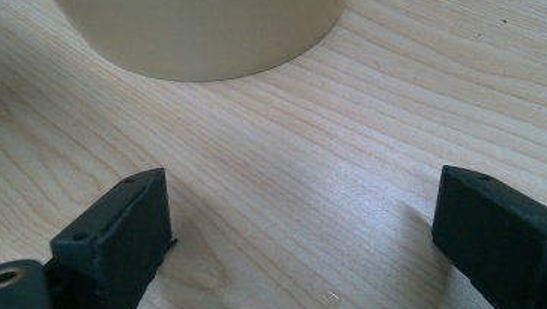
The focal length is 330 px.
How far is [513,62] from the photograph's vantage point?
137 mm

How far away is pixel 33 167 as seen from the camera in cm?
11.3

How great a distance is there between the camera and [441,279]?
0.094m

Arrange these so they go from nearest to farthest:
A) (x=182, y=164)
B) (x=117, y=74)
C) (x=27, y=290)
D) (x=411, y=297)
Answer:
(x=27, y=290) → (x=411, y=297) → (x=182, y=164) → (x=117, y=74)

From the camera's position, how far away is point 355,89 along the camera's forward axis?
0.130 meters

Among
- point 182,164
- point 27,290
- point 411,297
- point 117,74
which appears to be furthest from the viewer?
point 117,74

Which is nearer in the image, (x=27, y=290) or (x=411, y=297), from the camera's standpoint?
(x=27, y=290)

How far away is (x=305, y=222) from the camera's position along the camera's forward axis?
103 millimetres

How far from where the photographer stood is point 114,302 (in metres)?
0.060

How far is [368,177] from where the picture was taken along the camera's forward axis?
11.1cm

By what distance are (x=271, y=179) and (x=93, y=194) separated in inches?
2.34

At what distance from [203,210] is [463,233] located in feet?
0.241

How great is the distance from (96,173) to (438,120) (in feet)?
0.409

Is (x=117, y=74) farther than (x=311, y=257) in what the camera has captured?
Yes

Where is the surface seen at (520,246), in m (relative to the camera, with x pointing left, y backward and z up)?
(-0.048, -0.063, -0.018)

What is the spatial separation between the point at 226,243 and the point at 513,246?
0.072 meters

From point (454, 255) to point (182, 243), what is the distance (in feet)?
0.248

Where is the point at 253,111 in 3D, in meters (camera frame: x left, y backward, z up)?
(0.008, -0.125, 0.016)

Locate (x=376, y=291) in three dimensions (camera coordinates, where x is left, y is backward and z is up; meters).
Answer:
(-0.030, -0.093, -0.040)

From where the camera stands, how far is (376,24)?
14.9cm

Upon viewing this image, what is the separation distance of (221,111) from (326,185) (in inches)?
1.91

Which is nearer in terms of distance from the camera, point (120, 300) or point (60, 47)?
point (120, 300)

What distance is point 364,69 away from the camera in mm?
135
